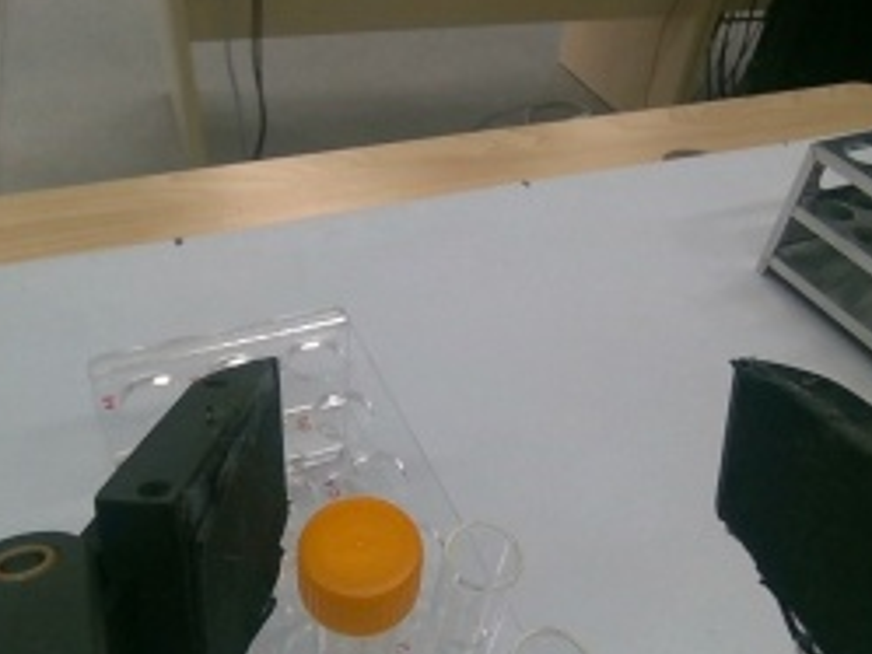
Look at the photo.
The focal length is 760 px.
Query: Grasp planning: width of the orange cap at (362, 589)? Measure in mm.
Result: Around 20 millimeters, I'd say.
